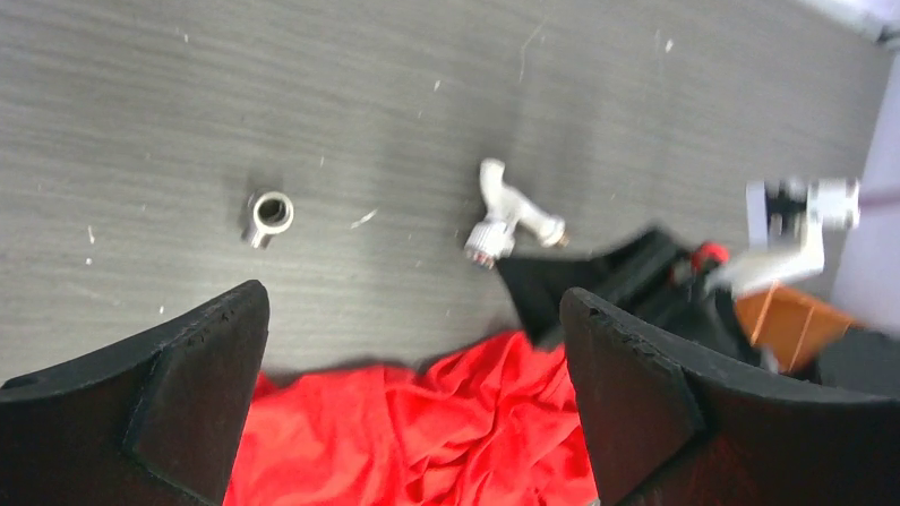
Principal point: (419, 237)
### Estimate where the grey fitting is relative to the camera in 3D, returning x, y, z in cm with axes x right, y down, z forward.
(-10.0, -2.1, 32.5)

